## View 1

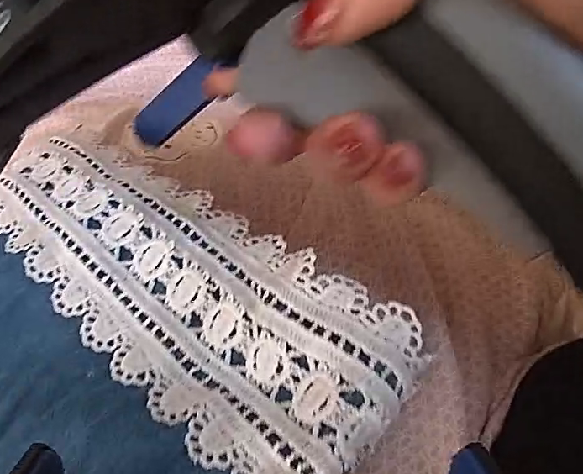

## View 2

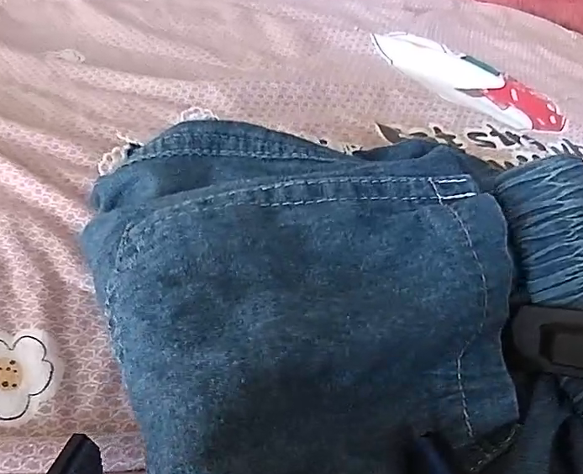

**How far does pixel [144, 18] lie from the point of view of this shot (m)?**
0.378

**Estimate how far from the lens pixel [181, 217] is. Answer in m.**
0.122

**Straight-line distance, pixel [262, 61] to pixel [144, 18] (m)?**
0.118

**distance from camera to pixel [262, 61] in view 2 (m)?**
0.338

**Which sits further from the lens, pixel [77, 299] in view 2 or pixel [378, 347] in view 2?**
pixel [77, 299] in view 2

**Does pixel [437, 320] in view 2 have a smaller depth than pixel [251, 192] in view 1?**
Yes.

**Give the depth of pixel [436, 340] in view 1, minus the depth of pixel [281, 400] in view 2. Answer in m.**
0.059

